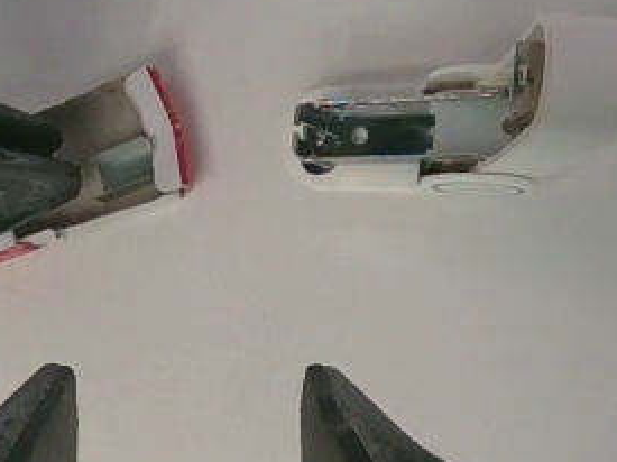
The camera depth at the point at column 609, row 205 is 23.3 centimeters.
Relative to the camera, the point at column 357, row 375 sits at a depth of 25.1 centimeters.
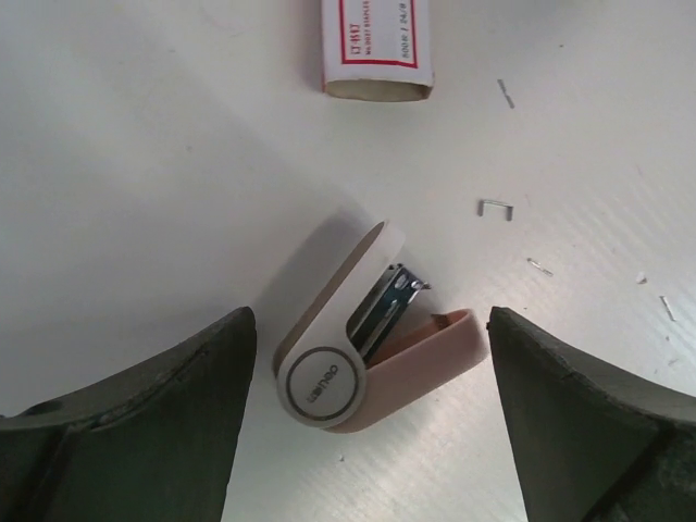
The camera depth at the point at column 433, row 287 is 17.1 centimeters.
Relative to the camera, the point at column 422, row 104 sits at a depth of 17.4 centimeters.
